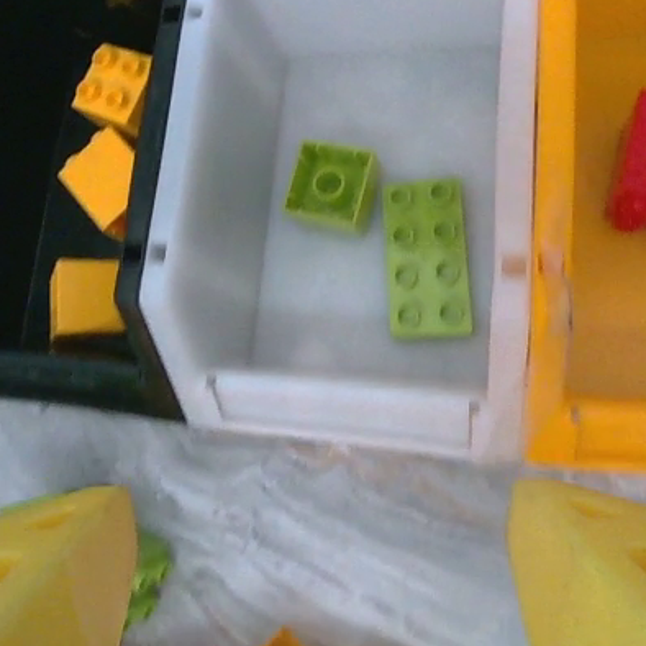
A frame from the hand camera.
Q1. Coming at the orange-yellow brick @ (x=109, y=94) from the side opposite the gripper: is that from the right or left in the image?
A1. left

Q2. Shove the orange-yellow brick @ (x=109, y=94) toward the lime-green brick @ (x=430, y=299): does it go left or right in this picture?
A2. right

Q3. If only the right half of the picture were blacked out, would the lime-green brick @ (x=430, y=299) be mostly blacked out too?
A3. yes

